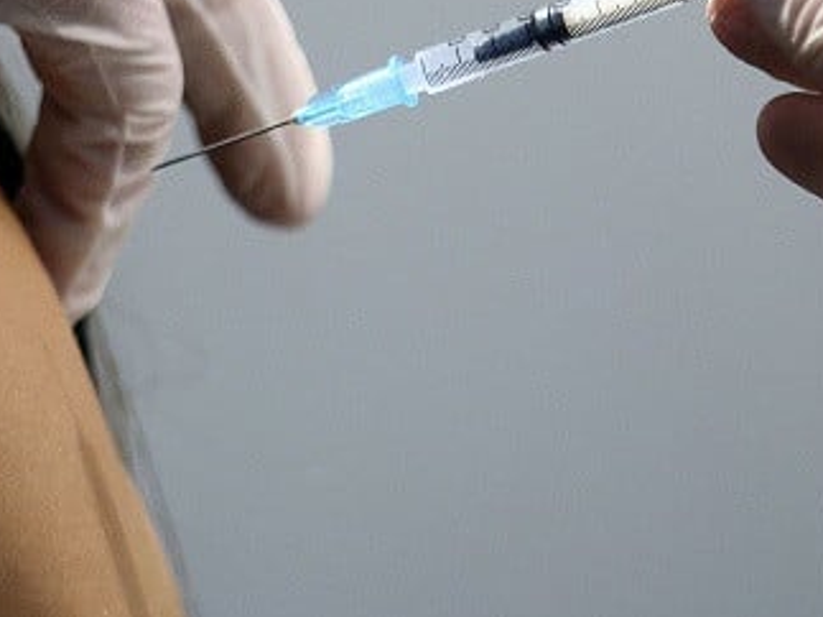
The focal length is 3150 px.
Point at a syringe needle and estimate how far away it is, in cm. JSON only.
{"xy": [222, 144], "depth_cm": 53.0}
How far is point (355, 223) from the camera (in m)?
0.65
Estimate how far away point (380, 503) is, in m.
0.66
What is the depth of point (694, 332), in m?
0.66
